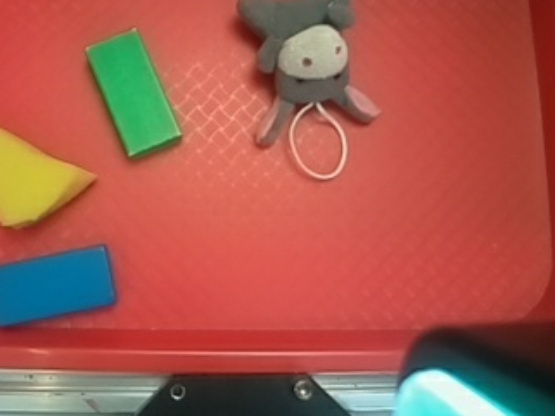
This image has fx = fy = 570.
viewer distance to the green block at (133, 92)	10.7 inches.
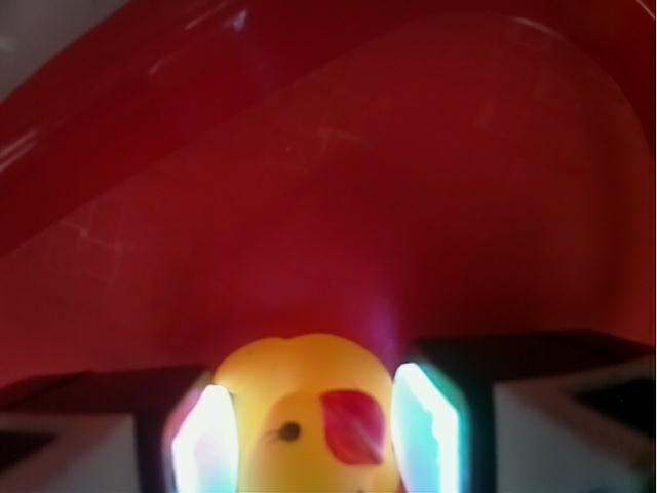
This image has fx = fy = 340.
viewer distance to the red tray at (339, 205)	2.8 inches.
